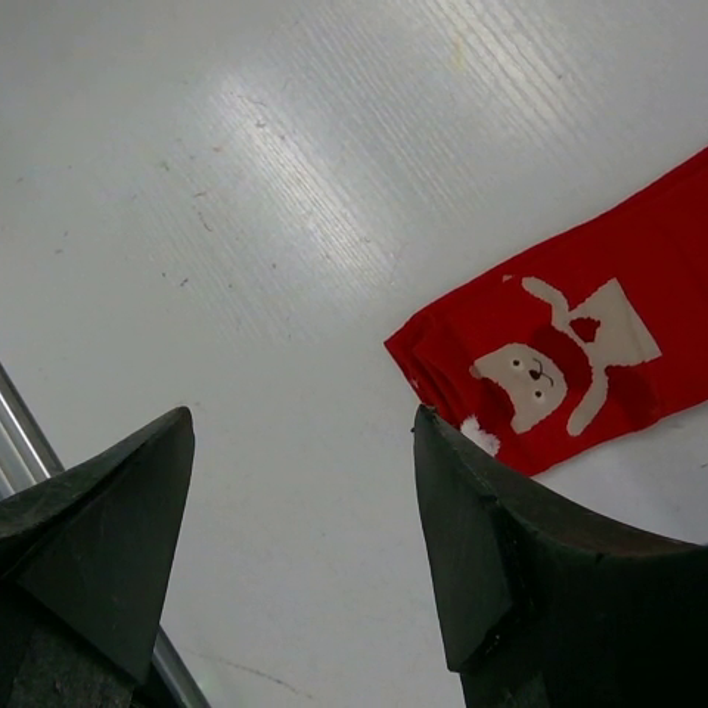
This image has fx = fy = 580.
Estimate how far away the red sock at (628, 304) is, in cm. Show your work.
Physical size ≈ 8.4 cm
Edge pixels: (583, 225), (687, 406)
Size in pixels = √((687 − 583)² + (406 − 225)²) = 209 px
Depth = focal length × physical size / size in pixels = 580 × 8.4 / 209 = 23.3 cm
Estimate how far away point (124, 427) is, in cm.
39.0
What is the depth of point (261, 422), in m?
0.339
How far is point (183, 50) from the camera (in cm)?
32.2
